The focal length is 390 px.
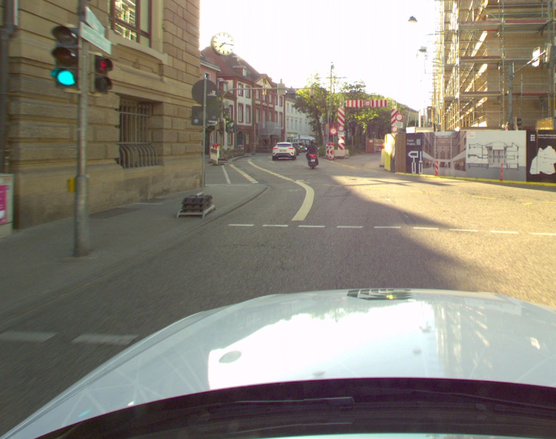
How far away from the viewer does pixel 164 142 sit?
12395 mm

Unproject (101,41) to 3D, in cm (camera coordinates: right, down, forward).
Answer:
(-256, -263, 620)

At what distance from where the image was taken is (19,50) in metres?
7.52

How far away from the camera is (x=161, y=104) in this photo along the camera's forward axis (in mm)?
12139

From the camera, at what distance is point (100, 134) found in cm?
968

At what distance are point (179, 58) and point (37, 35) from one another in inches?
211

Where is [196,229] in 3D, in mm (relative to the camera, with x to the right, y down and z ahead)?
(-1355, 134, 7782)

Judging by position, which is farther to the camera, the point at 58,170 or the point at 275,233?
the point at 58,170

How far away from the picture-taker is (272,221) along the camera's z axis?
815cm

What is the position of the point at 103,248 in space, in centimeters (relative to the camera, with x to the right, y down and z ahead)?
(-246, 34, 679)

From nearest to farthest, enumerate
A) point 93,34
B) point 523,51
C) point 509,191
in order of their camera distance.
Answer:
1. point 93,34
2. point 509,191
3. point 523,51

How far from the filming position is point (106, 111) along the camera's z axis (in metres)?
9.78

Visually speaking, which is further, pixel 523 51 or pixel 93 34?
pixel 523 51

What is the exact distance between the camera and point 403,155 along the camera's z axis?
18.4m

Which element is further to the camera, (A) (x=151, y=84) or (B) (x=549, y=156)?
(B) (x=549, y=156)

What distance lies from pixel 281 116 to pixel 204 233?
68.9 meters

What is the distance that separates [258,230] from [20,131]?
4.40 meters

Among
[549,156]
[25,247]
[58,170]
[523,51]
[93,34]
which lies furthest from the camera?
[523,51]

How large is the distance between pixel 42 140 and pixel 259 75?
59262 mm

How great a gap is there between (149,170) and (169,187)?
1.14 metres

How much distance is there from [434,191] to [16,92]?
9.88 meters

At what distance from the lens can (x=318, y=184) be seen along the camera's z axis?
14764 mm

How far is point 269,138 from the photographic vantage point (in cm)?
6782
